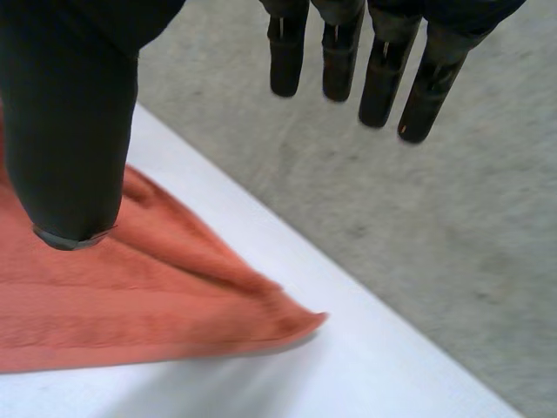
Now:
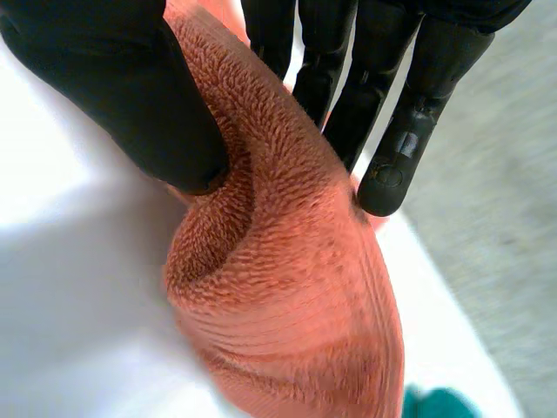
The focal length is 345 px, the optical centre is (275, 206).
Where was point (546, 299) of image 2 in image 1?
[537, 337]
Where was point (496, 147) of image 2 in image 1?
[432, 222]
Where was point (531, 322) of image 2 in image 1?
[537, 364]
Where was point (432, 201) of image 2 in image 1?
[403, 281]
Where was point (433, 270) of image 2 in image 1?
[432, 342]
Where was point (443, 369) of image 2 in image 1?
out of view
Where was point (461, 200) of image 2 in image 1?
[426, 273]
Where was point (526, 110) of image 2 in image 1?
[440, 187]
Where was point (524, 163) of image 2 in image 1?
[459, 228]
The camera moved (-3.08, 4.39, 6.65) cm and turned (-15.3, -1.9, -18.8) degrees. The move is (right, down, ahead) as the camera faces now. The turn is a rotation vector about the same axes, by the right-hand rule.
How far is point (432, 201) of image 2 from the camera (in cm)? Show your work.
Match in image 1: (403, 281)
Lens distortion: small
With the camera's turn undone = (403, 281) rotated by (15.3, 1.9, 18.8) degrees = (395, 228)
Shift in x = 395 - 432 = -37 px
Pixels from centre = 395 - 275 = 120 px
Depth = (focal length × move right - pixels from centre × move ahead) / shift = (345 × (-3.08) - 120 × 6.65) / (-37) = (-1062.6 - 798) / (-37) = -1860.6 / (-37) = 50.3 cm
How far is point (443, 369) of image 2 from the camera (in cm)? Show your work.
Match in image 1: out of view, so can't triangulate
Depth ≈ 37.6 cm
